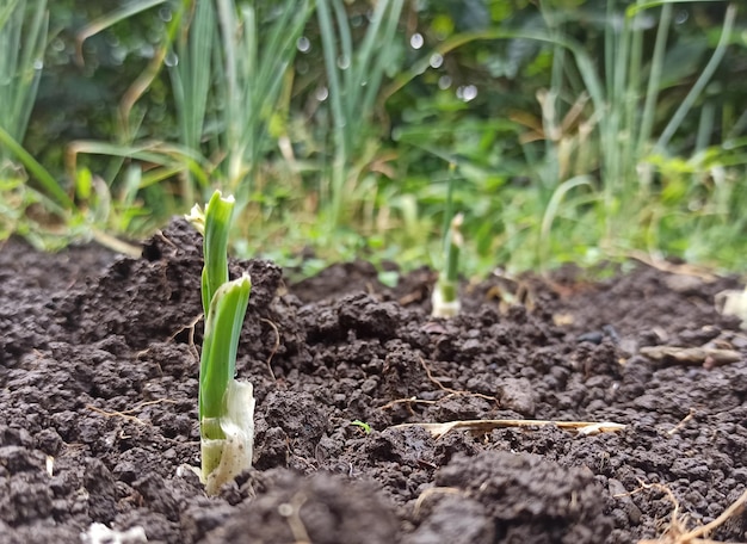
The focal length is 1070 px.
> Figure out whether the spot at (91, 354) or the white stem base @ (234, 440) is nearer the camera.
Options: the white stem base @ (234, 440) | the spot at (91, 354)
the white stem base @ (234, 440)
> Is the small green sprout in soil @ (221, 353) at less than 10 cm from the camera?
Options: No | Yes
No
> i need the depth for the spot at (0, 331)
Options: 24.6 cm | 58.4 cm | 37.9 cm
37.9 cm
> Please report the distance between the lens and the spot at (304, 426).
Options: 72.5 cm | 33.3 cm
33.3 cm
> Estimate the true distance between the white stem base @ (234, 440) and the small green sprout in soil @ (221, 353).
2.6 cm
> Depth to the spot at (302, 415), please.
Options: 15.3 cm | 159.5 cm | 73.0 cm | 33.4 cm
33.4 cm
